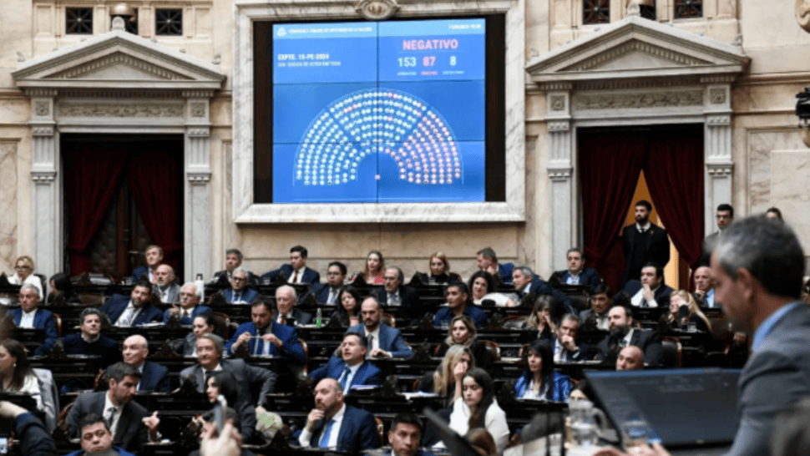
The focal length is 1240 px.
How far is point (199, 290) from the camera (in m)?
13.258
